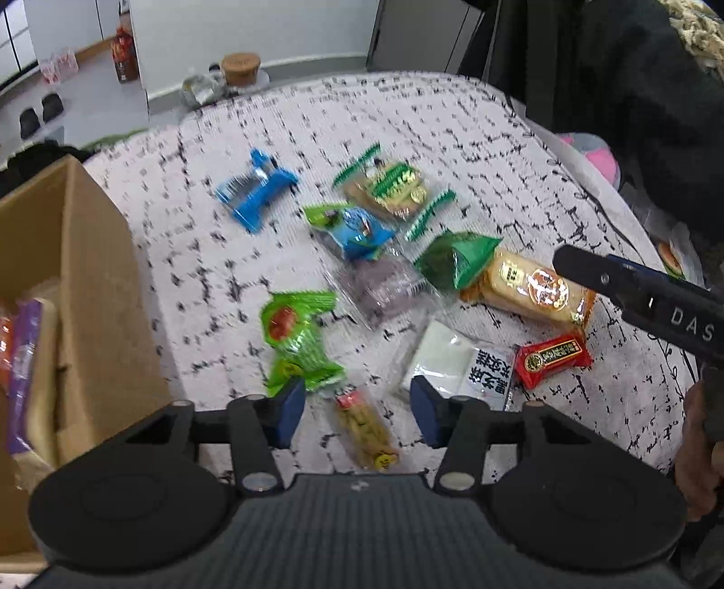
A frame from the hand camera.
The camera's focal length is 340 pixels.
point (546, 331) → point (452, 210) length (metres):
0.120
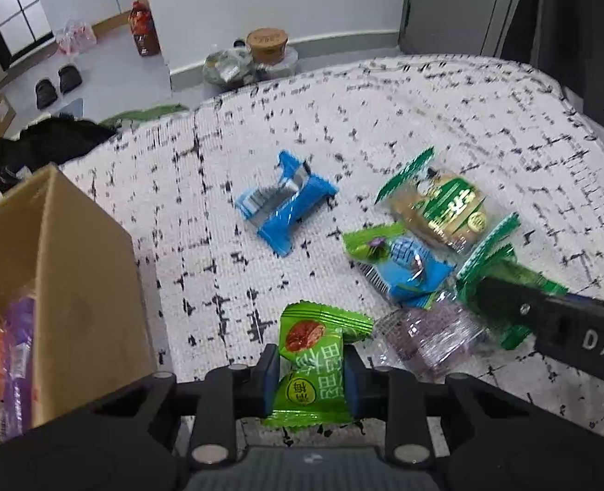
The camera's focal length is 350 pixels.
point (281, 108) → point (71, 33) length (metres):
2.145
